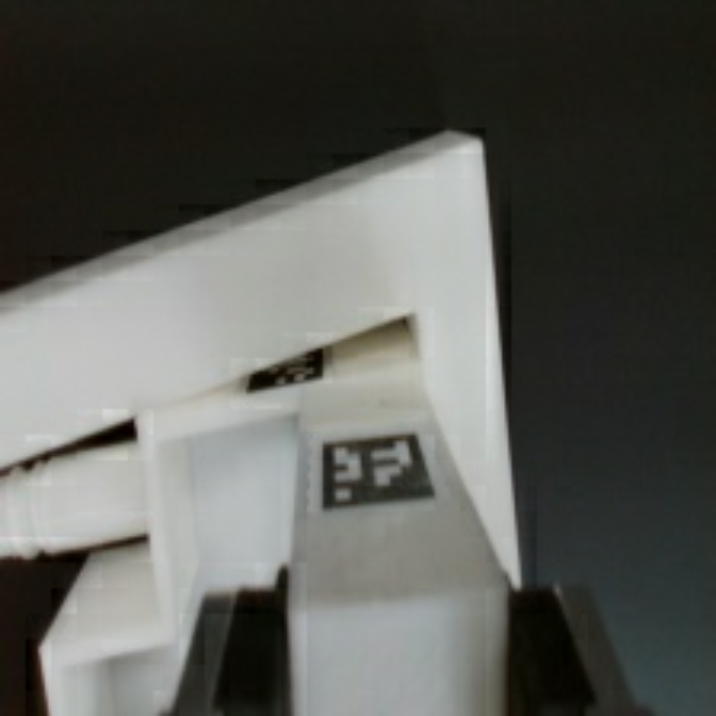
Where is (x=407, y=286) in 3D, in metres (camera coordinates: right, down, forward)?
(0.011, -0.009, 0.121)

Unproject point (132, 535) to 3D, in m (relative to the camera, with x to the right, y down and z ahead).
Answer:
(-0.065, 0.029, 0.142)

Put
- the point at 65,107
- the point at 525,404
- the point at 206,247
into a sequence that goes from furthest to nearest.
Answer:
the point at 525,404
the point at 65,107
the point at 206,247

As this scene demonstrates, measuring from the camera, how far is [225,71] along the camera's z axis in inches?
5.44

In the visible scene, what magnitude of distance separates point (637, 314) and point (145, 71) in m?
0.149

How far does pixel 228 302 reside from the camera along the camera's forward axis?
0.391 feet

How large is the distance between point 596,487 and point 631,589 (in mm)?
26

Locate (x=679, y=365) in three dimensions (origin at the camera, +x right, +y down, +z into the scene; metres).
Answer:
(0.099, 0.002, 0.159)

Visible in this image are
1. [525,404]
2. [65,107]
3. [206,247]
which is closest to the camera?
[206,247]

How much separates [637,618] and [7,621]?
20.5 centimetres

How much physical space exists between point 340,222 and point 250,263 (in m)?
0.022

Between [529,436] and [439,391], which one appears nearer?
[439,391]

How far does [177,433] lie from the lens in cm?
12.5

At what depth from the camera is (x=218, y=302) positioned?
11.9 centimetres

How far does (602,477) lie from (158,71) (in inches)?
5.91

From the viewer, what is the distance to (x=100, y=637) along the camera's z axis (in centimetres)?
13.1

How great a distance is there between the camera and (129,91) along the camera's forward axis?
13.8 cm

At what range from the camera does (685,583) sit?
6.72 inches

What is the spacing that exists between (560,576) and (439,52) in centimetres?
10.3

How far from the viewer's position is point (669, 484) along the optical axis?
16.5 cm

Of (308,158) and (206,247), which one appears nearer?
(206,247)

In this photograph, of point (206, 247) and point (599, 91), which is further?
point (599, 91)

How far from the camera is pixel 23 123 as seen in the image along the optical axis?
0.137 meters
